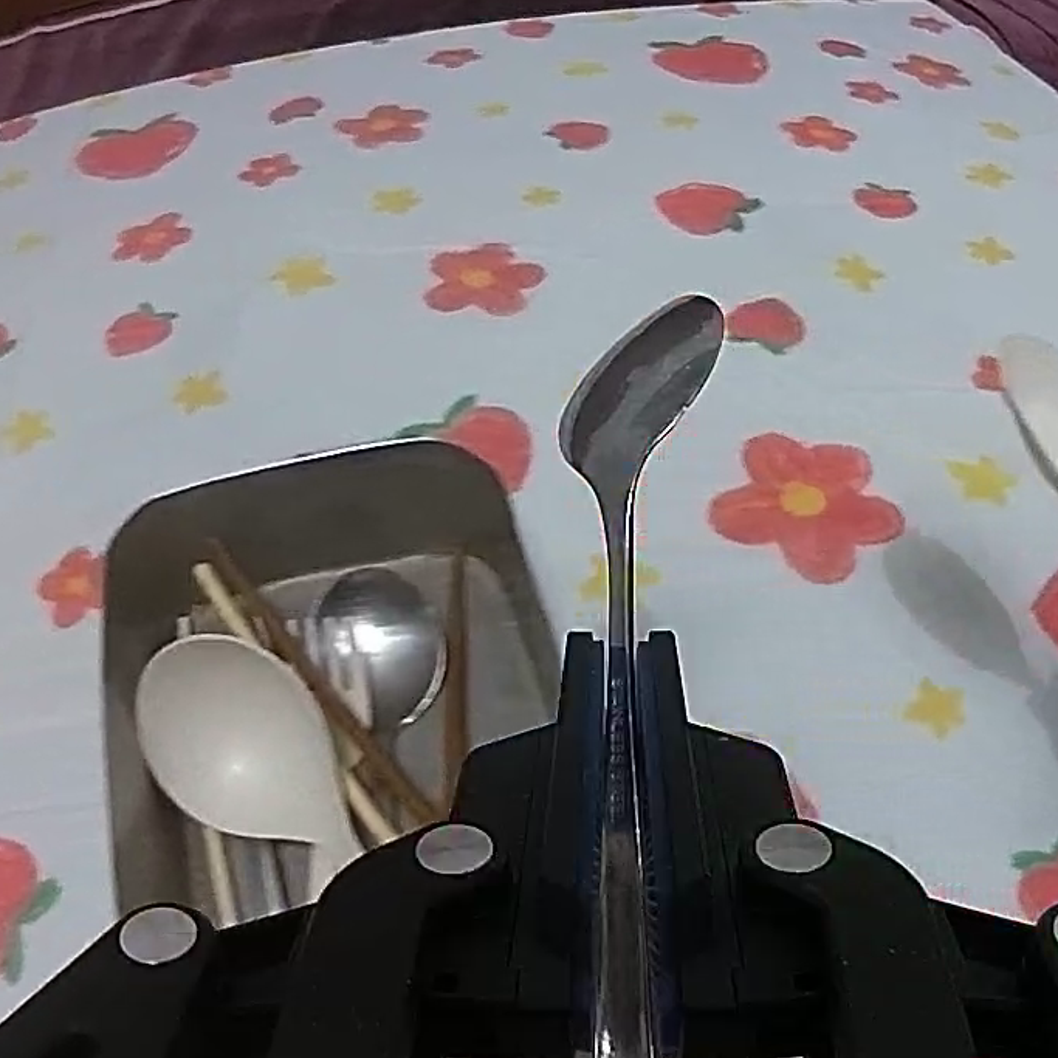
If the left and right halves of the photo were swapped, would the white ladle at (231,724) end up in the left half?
No
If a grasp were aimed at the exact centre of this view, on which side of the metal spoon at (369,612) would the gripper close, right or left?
Right
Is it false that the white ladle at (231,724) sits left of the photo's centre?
No
